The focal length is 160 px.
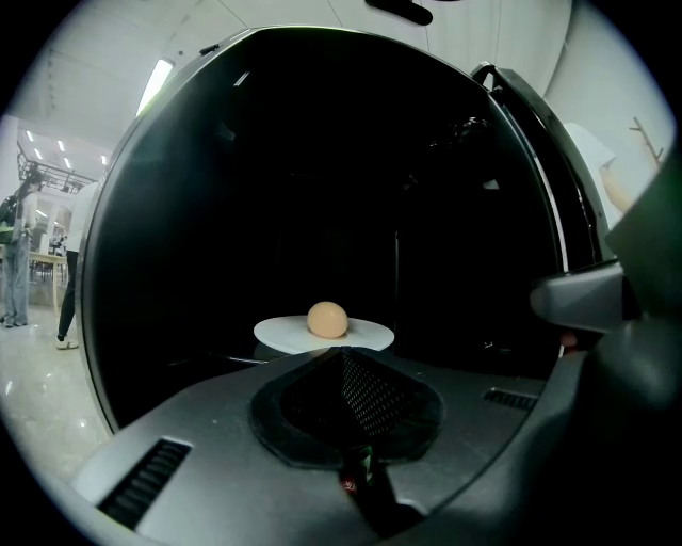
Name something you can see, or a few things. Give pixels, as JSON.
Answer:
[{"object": "dark fridge", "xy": [266, 160]}]

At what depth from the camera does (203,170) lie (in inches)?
3.50

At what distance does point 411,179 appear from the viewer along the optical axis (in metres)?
0.25

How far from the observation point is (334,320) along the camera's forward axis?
0.15 meters

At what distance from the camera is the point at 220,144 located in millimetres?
98
